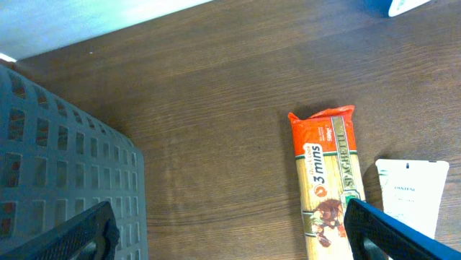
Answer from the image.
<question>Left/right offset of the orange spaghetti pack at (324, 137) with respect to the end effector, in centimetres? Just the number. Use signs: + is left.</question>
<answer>-13.1</answer>
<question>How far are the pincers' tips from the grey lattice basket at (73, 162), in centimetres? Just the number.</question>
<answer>20.7</answer>
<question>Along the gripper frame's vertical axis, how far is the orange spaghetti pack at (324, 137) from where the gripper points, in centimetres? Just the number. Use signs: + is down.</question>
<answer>8.0</answer>
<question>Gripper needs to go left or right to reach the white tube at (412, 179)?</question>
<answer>right</answer>
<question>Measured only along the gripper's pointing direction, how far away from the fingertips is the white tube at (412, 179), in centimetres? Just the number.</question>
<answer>16.5</answer>
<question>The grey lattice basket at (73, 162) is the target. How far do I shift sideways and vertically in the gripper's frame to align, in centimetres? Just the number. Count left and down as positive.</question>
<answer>[15.7, 5.8]</answer>
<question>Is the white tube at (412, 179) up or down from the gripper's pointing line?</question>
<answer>down</answer>
